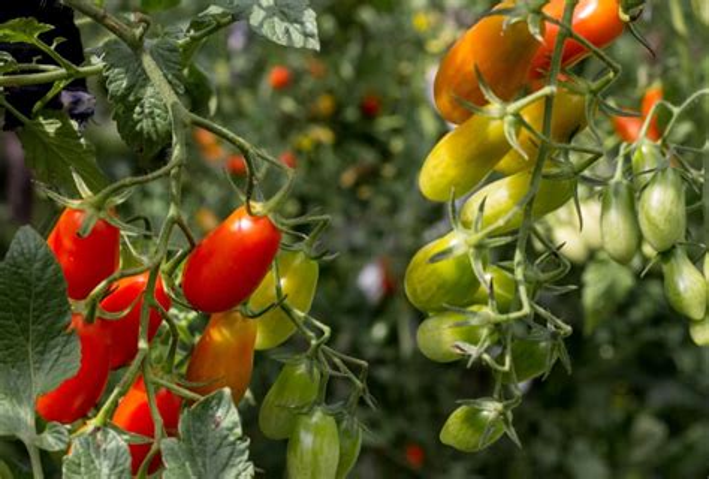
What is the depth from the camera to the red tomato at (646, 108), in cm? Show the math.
Edge pixels: (655, 84), (651, 139)
Physical size parallel to the image plane ~ 2.9 cm
Size in the image = sqrt((655 - 651)**2 + (139 - 84)**2) = 55 px
Focal length ~ 2130 px
Distance = focal length * physical size / size in the image = 2130 * 2.9 / 55 = 112.3 cm
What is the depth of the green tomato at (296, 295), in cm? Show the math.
Edge pixels: (314, 260), (255, 349)
Physical size parallel to the image plane ~ 3.8 cm
Size in the image = sqrt((314 - 255)**2 + (349 - 260)**2) = 107 px
Distance = focal length * physical size / size in the image = 2130 * 3.8 / 107 = 75.6 cm
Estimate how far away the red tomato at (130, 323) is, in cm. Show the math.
Edge pixels: (125, 277), (125, 365)
Physical size parallel to the image plane ~ 3.0 cm
Size in the image = 365 - 277 = 88 px
Distance = focal length * physical size / size in the image = 2130 * 3.0 / 88 = 72.6 cm
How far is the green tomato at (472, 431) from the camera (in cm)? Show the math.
Edge pixels: (441, 429), (505, 429)
Physical size parallel to the image plane ~ 2.2 cm
Size in the image = 505 - 441 = 64 px
Distance = focal length * physical size / size in the image = 2130 * 2.2 / 64 = 73.2 cm
